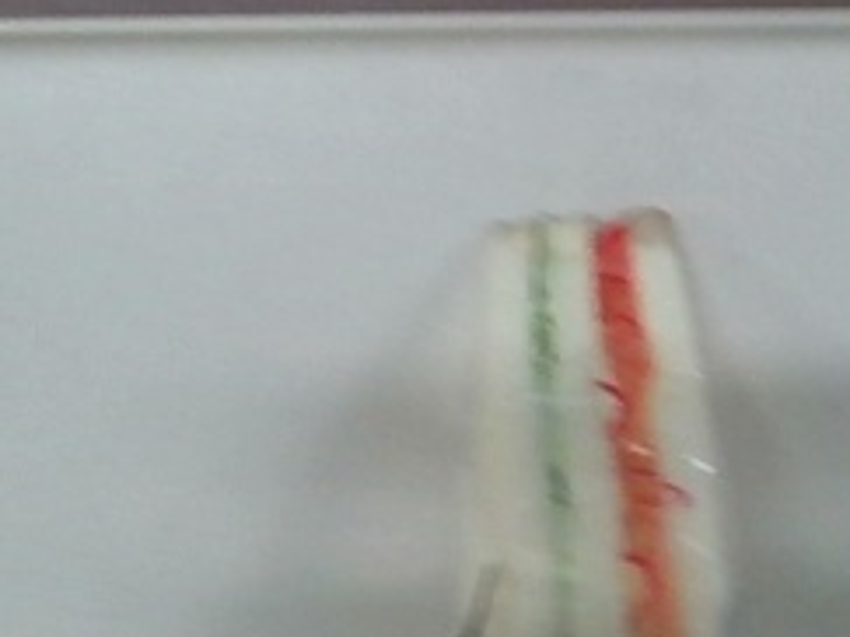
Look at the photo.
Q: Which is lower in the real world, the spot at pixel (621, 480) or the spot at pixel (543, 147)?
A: the spot at pixel (543, 147)
